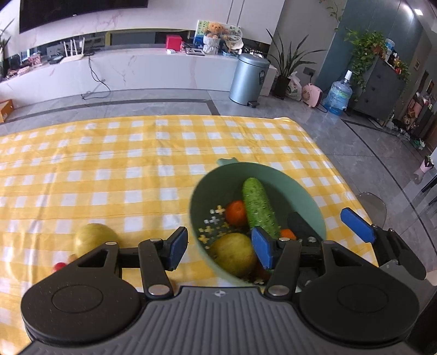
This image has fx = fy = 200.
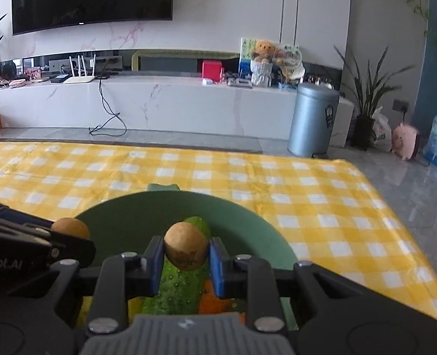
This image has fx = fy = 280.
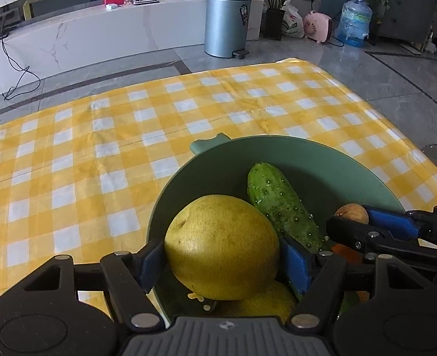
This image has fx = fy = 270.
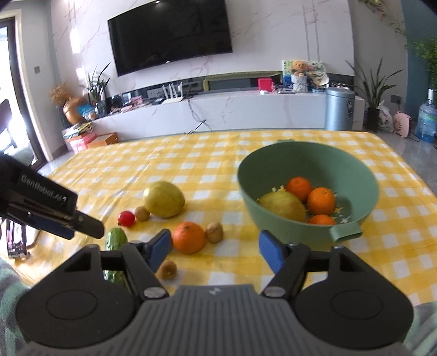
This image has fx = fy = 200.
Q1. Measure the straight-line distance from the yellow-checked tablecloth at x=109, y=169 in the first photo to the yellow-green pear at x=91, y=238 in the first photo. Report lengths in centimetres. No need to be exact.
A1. Approximately 18 cm

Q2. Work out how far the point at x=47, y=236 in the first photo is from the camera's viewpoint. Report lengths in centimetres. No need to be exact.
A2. Approximately 23 cm

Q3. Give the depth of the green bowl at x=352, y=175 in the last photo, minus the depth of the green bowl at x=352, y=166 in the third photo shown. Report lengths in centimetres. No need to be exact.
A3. 5 cm

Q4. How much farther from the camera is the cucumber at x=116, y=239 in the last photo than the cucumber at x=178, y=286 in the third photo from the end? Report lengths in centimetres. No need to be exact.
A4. 7 cm

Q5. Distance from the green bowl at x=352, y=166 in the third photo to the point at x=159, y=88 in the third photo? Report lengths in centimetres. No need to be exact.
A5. Approximately 33 cm

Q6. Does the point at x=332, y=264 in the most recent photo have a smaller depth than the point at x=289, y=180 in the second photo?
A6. Yep

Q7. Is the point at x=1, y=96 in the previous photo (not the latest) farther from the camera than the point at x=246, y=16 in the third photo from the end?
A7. Nope

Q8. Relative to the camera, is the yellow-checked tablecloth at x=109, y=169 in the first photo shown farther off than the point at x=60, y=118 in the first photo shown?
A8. Nope

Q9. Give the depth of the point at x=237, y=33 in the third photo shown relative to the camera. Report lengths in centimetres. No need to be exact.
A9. Approximately 136 cm

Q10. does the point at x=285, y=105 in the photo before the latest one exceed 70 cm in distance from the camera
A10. Nope

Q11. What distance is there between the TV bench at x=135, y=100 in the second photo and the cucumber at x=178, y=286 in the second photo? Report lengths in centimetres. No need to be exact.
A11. Approximately 160 cm

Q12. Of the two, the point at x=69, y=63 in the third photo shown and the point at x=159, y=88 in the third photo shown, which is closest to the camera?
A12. The point at x=159, y=88 in the third photo shown

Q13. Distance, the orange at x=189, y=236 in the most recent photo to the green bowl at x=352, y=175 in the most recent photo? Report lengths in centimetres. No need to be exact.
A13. Approximately 26 cm

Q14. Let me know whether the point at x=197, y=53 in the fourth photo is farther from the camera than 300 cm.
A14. Nope

